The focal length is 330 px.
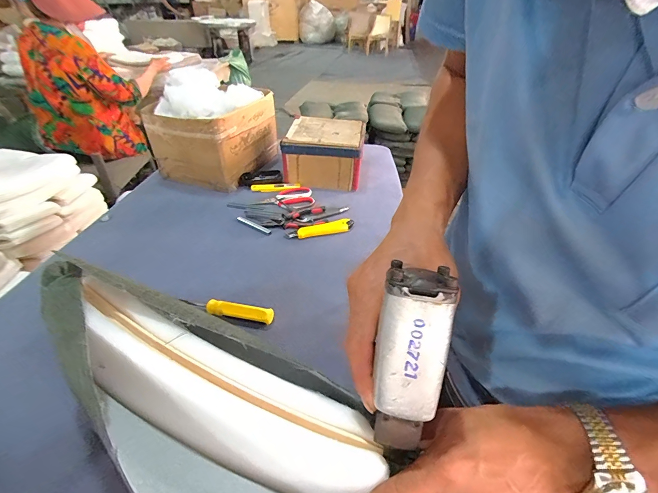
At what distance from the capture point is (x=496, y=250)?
26.3cm

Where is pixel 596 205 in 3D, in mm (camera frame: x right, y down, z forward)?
(151, -23, 185)

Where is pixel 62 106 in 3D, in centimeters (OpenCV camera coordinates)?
(-140.1, -73.9, 172.3)

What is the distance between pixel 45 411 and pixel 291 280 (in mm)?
392

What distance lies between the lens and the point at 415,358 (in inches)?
7.58

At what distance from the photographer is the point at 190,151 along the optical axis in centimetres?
86.8

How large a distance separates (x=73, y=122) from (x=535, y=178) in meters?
2.432

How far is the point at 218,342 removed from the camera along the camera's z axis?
0.921 ft

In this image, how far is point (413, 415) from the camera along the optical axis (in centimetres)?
20.0

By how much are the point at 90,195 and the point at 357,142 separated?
1.209m

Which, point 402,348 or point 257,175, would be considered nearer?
point 402,348

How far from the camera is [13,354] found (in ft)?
1.627

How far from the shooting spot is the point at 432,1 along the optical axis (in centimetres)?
27.5

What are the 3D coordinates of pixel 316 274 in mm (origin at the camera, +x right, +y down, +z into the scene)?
(-25, 55, 648)

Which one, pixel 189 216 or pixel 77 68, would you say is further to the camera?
pixel 77 68

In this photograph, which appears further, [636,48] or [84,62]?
[84,62]

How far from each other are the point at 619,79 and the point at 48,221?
1.538 metres

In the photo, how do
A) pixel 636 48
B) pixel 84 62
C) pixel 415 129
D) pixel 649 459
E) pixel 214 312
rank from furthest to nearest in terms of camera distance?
pixel 415 129, pixel 84 62, pixel 214 312, pixel 649 459, pixel 636 48

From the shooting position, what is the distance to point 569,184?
0.639ft

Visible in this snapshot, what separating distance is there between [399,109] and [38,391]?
238.7 centimetres

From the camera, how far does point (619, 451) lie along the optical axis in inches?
7.87

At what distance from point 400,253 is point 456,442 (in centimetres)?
13.2

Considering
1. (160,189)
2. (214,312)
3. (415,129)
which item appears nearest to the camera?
(214,312)
